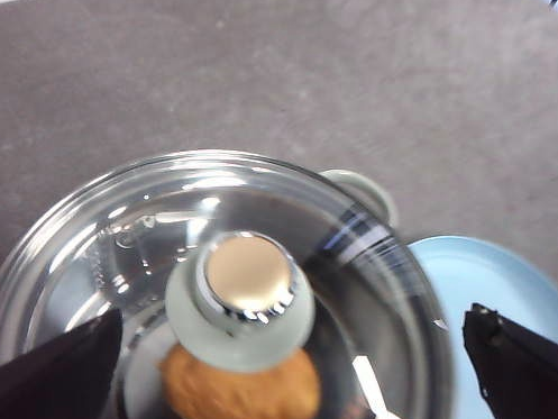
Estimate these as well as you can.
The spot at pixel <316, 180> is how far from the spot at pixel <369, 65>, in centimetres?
about 37.4 centimetres
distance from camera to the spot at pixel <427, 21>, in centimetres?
about 76.2 centimetres
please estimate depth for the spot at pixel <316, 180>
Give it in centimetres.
about 35.0 centimetres
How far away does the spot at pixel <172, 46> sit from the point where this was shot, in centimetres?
about 62.4 centimetres
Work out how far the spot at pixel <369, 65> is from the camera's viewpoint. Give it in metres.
about 0.670 metres
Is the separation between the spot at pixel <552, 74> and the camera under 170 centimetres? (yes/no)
yes
